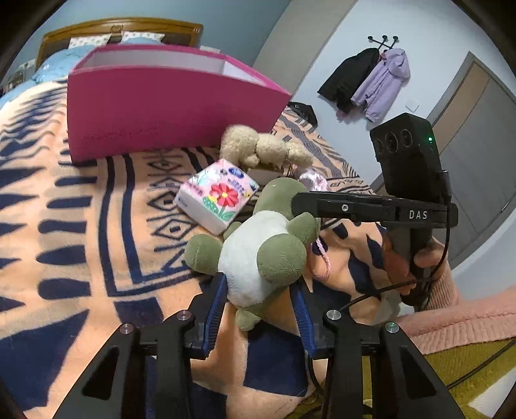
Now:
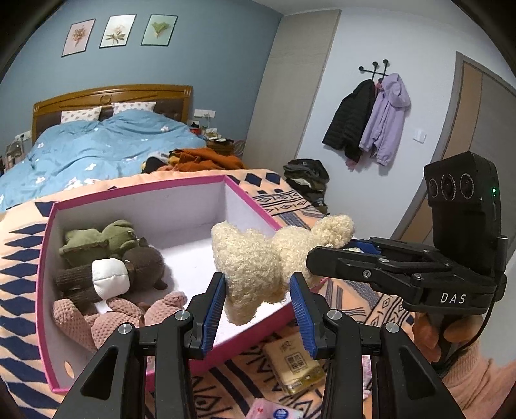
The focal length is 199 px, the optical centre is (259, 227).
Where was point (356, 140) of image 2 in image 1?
[349, 93]
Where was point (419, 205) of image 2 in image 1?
hidden
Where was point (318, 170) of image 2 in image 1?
[308, 114]
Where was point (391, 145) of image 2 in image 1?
[382, 105]
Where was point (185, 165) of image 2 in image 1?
hidden
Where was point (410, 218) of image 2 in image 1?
hidden
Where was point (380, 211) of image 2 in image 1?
[361, 162]
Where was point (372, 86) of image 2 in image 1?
[375, 54]
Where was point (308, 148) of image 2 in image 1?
[303, 94]
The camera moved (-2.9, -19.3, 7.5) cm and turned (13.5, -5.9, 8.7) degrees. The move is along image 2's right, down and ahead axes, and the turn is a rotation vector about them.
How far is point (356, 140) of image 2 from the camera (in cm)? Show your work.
In image 1: (349, 93)
Lens distortion: too large to triangulate
Depth ≈ 118.3 cm
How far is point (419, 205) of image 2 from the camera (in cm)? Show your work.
In image 1: hidden, so can't triangulate
Depth ≈ 104.0 cm
